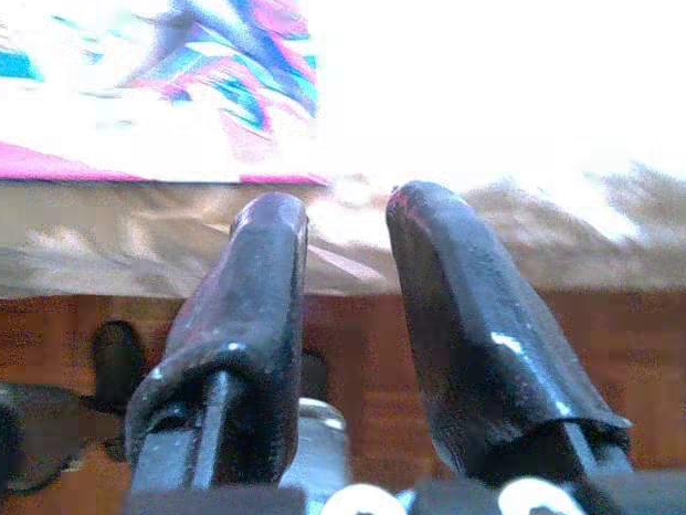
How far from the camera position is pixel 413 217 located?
8.2cm

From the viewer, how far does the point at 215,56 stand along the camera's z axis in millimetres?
232

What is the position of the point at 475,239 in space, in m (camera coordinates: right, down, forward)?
(0.021, -0.003, 0.069)

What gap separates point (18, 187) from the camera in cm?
25.4

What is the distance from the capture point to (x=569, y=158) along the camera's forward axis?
0.828 feet

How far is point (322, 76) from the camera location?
240 millimetres

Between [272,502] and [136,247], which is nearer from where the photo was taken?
[272,502]

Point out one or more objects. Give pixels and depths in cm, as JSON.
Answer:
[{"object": "book", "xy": [157, 84], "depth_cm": 23.4}]

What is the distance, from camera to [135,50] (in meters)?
0.232

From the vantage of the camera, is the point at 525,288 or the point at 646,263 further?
the point at 646,263

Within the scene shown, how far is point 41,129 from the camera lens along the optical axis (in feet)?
0.772

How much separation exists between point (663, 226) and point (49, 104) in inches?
14.42

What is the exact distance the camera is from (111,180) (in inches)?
9.72

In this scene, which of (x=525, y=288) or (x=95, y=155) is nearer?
(x=525, y=288)

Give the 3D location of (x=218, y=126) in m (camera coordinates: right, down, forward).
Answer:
(-0.066, -0.070, 0.236)

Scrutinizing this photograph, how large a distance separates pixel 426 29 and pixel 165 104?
14.9cm

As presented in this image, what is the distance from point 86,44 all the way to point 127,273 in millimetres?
141

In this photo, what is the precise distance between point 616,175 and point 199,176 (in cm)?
23.8
